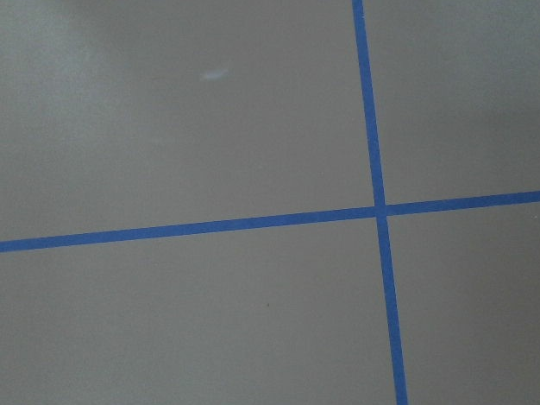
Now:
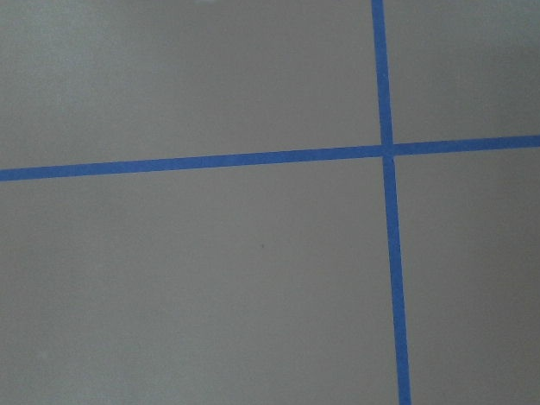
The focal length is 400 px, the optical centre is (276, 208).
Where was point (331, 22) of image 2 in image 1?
[324, 94]
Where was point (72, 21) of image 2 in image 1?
[85, 99]
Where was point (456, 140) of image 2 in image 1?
[444, 200]
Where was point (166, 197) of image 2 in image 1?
[176, 260]
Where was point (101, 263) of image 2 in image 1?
[115, 325]
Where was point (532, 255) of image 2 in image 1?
[520, 305]
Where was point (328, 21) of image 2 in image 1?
[321, 94]
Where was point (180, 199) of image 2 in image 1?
[189, 262]
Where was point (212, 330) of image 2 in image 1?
[222, 386]
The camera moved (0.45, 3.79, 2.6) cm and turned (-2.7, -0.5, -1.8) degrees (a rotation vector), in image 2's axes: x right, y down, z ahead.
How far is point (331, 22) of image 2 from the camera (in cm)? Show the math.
In image 1: (324, 94)
Lens distortion: small
With the camera's turn undone = (324, 94) rotated by (2.7, 0.5, 1.8) degrees = (332, 75)
Disparity in y = 75 - 22 = 53 px
Pixels from centre = 75 - 208 = -133 px
Depth = (focal length · move down - pixels from centre · move ahead) / disparity = (400 · 3.79 - (-133) · 2.6) / 53 = (1516 - (-345.8)) / 53 = 1861.8 / 53 = 35.1 cm
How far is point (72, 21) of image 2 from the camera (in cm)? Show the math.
In image 1: (85, 99)
Lens distortion: small
With the camera's turn undone = (85, 99) rotated by (2.7, 0.5, 1.8) degrees = (90, 73)
Disparity in y = 73 - 21 = 52 px
Pixels from centre = 73 - 208 = -135 px
Depth = (focal length · move down - pixels from centre · move ahead) / disparity = (400 · 3.79 - (-135) · 2.6) / 52 = (1516 - (-351)) / 52 = 1867 / 52 = 35.9 cm
